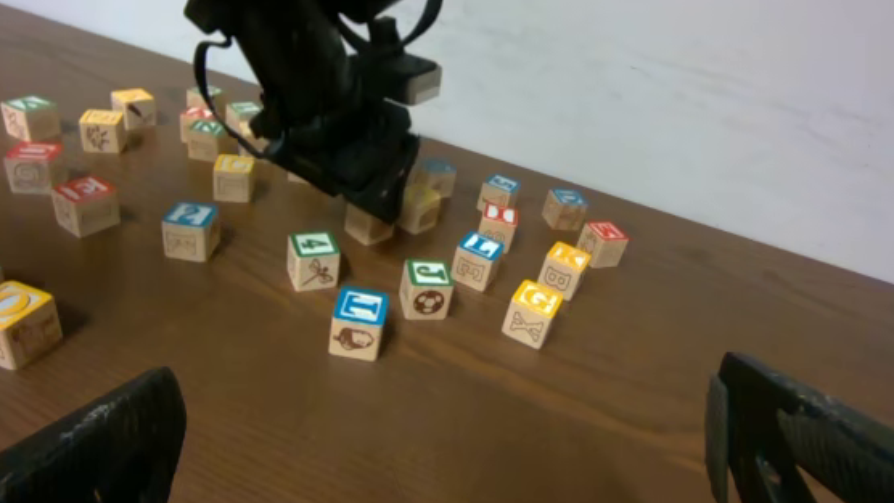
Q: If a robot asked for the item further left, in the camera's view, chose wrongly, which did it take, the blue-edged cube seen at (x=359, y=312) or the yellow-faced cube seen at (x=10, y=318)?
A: the blue-edged cube
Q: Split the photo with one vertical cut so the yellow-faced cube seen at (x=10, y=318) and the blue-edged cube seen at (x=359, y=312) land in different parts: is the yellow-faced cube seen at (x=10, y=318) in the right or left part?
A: left
